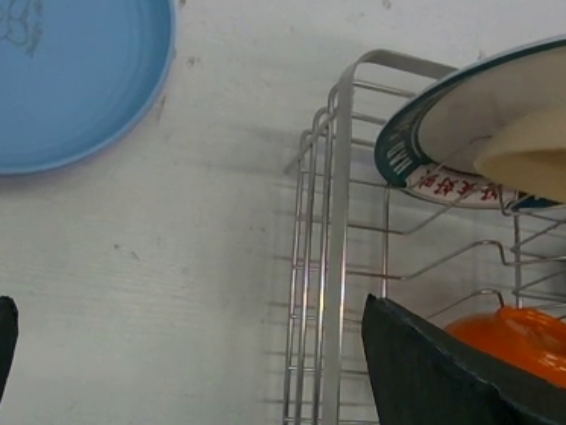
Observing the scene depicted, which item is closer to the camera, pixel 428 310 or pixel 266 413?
pixel 266 413

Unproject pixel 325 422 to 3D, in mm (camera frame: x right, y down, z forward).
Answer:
(19, 94, 263)

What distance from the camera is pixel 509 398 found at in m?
0.086

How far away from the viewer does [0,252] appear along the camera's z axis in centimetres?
31.0

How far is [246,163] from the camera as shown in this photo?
1.262ft

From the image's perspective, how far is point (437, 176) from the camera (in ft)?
1.328

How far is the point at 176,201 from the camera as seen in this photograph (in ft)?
1.181

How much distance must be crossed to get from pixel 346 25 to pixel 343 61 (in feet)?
0.097

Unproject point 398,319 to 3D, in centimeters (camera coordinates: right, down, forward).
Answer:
(2.3, 2.2, 12.3)

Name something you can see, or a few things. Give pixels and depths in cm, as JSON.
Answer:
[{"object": "counter", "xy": [102, 293], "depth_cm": 32.9}, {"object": "dark-rimmed plate", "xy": [434, 120], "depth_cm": 32.6}]

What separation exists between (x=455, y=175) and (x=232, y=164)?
14.8 centimetres

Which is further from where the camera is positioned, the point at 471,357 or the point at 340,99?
the point at 340,99

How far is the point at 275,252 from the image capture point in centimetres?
38.1

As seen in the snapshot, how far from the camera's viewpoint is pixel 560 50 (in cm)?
26.5

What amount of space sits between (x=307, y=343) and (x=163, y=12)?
0.224 m

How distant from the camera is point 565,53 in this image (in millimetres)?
267

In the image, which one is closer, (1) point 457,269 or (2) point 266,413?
(2) point 266,413

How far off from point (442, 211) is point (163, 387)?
0.228 meters
